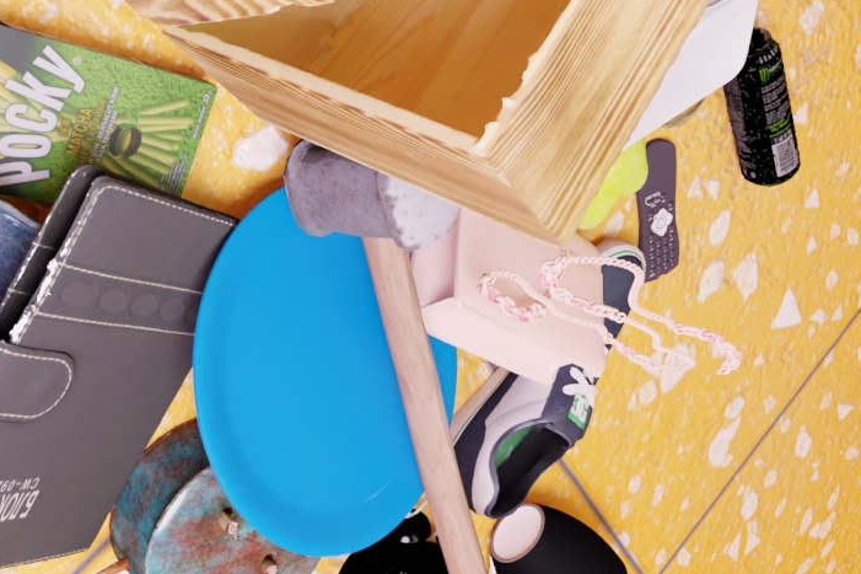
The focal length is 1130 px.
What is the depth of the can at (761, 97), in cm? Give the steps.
Opposite edges: (754, 28), (782, 183)
Actual size ≈ 13.2 cm
Size in the image = √((782 - 754)² + (183 - 28)²) = 158 px
Distance from the camera = focal length · actual size / size in the image = 1130 · 13.2 / 158 = 94.4 cm
